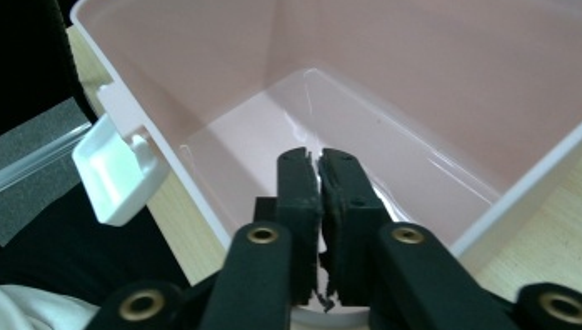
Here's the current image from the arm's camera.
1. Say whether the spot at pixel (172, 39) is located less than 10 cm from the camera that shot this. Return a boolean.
False
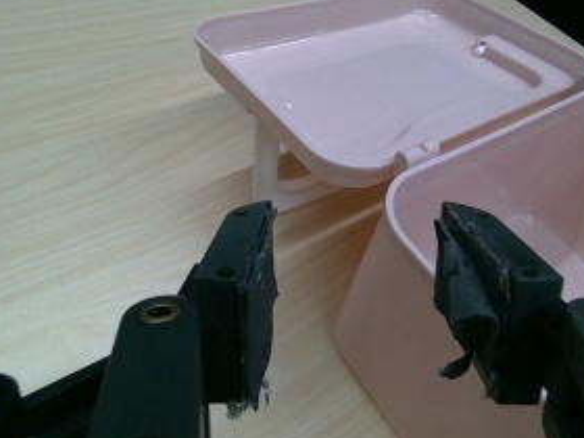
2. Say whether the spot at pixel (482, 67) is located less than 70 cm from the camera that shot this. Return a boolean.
True
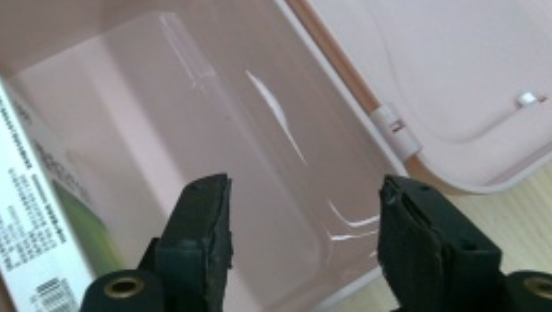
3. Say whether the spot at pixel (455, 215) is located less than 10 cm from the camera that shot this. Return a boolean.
True
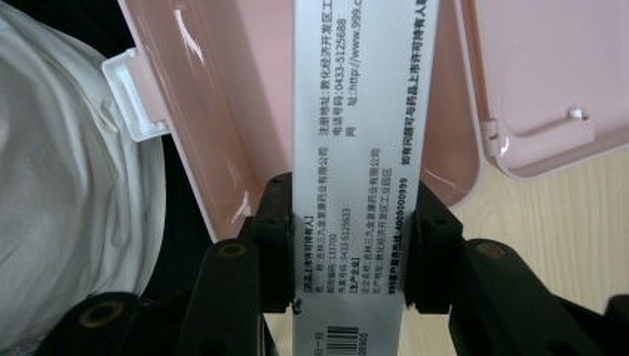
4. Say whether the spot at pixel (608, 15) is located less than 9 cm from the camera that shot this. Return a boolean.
False
